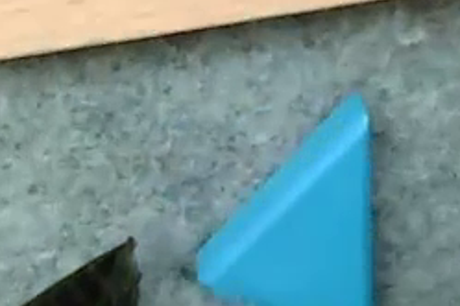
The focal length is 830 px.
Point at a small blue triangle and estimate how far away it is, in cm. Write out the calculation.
Location: (305, 240)
Edges: (205, 241), (373, 239)
Span in the image = √((373 - 205)² + (241 - 239)²) = 168 px
True span ≈ 2.4 cm
Distance = focal length × true span / span in the image = 830 × 2.4 / 168 = 11.9 cm
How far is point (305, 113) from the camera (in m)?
0.114
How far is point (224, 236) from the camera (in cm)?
12.0
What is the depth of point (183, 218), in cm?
12.2
